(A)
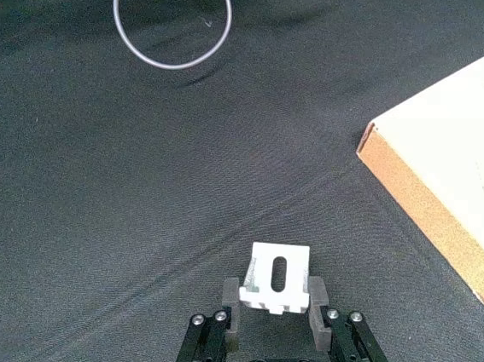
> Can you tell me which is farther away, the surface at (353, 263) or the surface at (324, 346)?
surface at (353, 263)
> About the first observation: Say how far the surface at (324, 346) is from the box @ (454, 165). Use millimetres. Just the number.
172
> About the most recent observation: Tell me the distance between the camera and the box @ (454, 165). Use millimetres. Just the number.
234
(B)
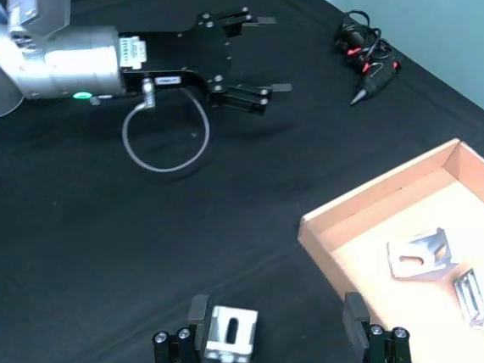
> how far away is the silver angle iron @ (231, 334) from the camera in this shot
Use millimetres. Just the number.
262
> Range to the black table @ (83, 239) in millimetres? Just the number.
318
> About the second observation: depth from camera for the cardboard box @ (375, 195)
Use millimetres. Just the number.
327
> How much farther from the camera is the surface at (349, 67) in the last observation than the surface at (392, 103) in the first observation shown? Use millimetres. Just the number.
223
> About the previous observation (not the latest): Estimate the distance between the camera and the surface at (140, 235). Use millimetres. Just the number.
224
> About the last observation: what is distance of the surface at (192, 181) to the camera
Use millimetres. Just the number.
359
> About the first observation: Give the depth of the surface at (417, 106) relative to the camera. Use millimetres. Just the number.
218
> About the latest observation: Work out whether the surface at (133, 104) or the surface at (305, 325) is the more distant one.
surface at (133, 104)
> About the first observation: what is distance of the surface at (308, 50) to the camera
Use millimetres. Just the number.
287
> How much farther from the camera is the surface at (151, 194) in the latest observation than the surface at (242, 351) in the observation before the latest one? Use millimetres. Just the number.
155
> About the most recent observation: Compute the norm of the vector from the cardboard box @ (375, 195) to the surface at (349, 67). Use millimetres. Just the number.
240
